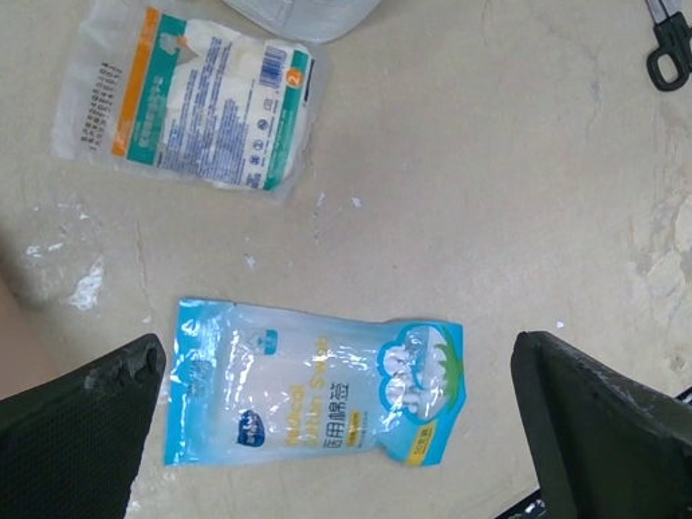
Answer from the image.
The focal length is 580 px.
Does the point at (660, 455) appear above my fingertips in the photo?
No.

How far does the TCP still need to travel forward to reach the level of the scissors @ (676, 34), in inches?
12.1 in.

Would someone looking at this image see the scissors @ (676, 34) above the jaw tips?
Yes.

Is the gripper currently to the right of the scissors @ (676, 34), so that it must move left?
No.

